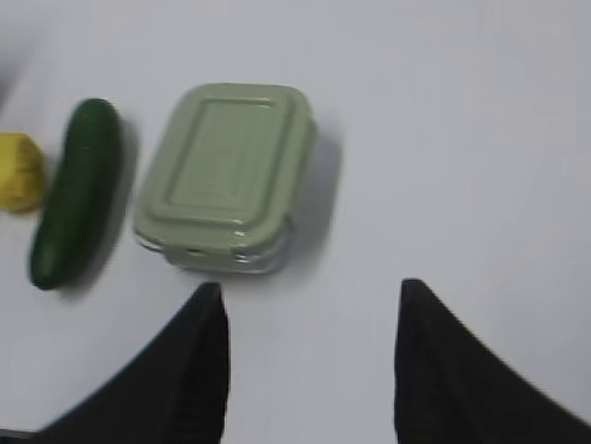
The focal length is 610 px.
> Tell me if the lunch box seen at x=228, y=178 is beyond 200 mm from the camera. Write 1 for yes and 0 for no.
1
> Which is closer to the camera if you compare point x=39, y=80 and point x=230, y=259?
point x=230, y=259
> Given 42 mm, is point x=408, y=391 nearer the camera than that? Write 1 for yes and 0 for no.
0
